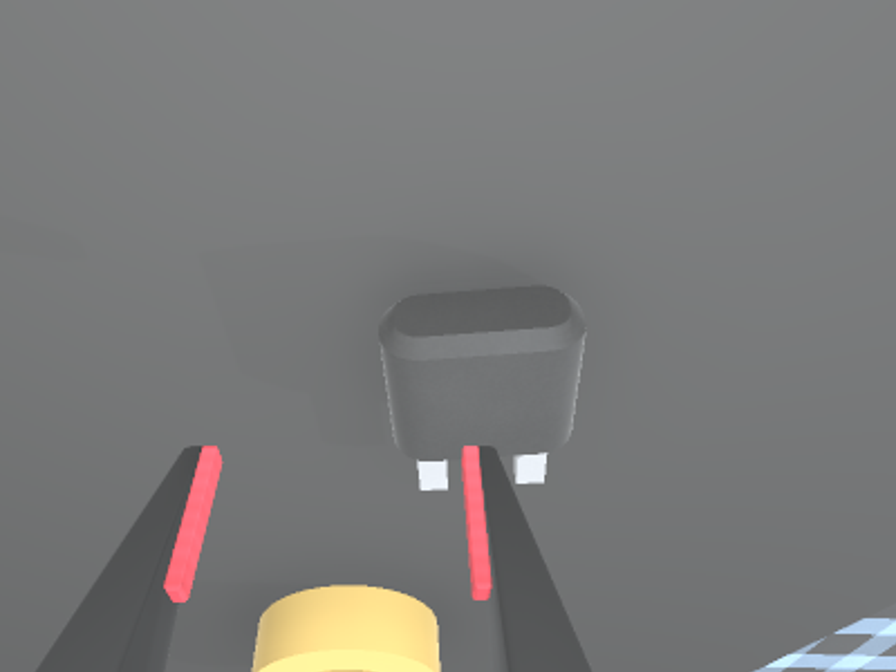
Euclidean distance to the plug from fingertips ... 2.8 cm
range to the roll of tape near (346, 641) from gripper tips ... 10.6 cm
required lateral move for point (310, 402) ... left
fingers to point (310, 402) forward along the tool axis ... 2.9 cm
